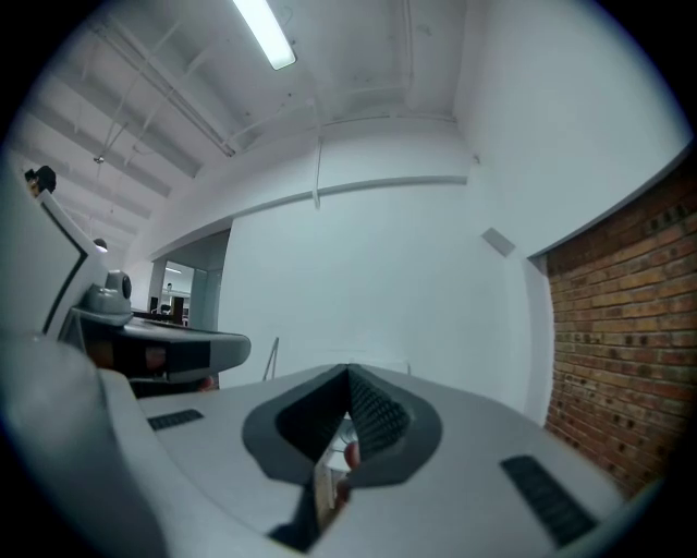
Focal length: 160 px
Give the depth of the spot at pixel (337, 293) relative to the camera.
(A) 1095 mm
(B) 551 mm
(A)
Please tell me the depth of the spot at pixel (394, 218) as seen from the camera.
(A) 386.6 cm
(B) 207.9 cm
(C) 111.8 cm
(C)
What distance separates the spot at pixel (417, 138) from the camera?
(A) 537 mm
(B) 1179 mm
(B)
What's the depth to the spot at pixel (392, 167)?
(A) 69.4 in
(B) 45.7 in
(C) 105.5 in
(B)
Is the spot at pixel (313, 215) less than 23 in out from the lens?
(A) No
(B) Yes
(A)
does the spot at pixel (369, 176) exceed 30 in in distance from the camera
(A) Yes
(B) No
(A)
